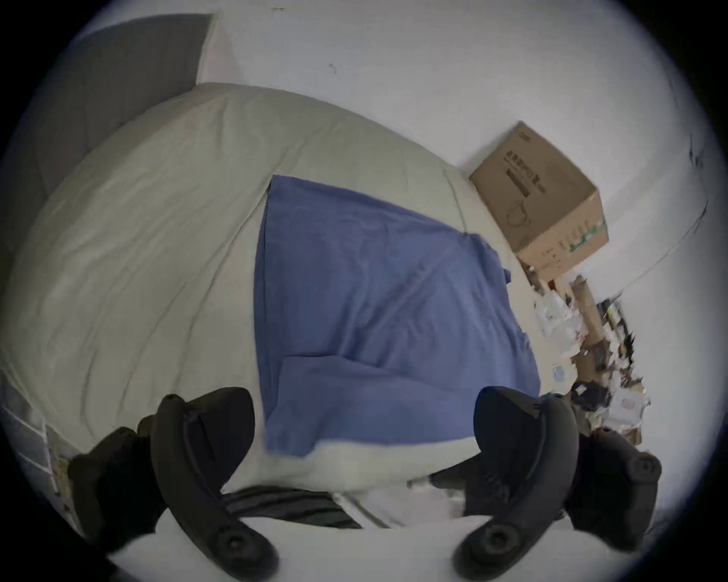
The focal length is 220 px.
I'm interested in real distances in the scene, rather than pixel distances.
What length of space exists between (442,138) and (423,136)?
0.347 feet

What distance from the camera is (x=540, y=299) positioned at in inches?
29.31

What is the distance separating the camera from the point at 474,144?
35.03 inches

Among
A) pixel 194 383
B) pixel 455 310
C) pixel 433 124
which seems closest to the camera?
pixel 194 383

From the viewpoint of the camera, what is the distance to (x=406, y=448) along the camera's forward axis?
0.696ft

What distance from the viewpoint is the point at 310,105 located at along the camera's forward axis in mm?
591

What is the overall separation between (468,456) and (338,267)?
346 millimetres

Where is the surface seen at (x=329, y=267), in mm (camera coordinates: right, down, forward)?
(-46, -33, 281)

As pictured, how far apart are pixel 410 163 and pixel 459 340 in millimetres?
610

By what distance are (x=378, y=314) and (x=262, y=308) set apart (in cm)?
14.5

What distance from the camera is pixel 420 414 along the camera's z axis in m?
0.240

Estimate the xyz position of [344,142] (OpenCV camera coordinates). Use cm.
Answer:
(-5.4, -41.6, 50.6)

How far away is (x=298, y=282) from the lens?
0.249 m

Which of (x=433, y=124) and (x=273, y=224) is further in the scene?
(x=433, y=124)

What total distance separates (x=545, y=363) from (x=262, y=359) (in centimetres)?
77.0

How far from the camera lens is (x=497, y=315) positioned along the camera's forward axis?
0.438 metres

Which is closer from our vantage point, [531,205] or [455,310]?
[455,310]

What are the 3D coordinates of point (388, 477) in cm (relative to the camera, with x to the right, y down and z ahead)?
(2.7, 21.1, 18.5)

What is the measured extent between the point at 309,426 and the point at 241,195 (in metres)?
0.317

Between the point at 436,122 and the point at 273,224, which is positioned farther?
the point at 436,122

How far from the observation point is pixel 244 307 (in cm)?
20.6

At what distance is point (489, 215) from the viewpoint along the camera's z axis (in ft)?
2.798

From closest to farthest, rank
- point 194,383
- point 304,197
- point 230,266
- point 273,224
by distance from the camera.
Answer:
point 194,383 → point 230,266 → point 273,224 → point 304,197
